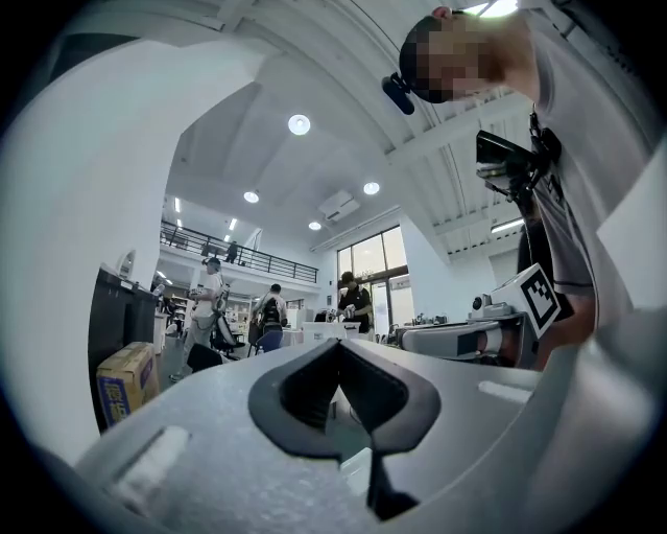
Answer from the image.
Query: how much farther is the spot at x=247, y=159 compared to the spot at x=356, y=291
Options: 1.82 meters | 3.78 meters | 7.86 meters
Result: 1.82 meters
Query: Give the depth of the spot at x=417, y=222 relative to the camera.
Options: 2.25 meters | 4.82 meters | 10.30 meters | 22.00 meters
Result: 2.25 meters
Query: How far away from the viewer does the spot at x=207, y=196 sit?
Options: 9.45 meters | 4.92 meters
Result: 4.92 meters
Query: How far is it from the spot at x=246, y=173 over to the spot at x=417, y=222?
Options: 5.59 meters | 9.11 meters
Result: 5.59 meters
